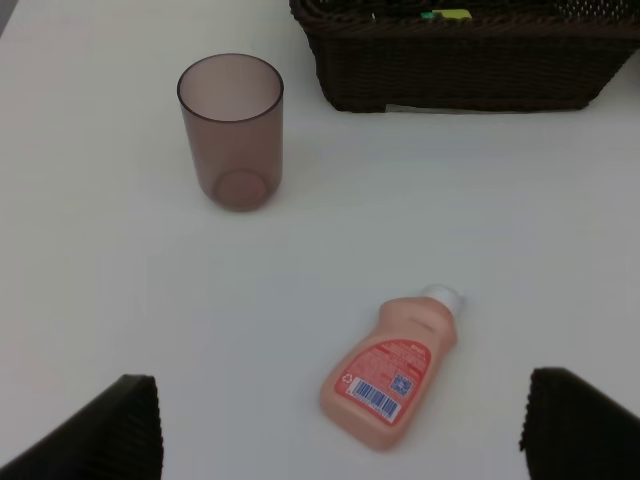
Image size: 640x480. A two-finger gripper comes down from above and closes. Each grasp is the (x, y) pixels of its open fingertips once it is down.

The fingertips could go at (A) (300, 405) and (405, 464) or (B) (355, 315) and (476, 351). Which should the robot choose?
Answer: B

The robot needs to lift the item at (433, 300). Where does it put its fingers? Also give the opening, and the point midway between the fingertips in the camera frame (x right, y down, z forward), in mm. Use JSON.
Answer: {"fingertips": [[352, 331], [448, 391]], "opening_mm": 72, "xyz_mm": [48, 75, 392]}

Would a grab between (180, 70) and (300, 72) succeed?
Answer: No

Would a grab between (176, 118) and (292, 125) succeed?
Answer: Yes

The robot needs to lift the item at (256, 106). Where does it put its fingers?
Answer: [[168, 123], [299, 114]]

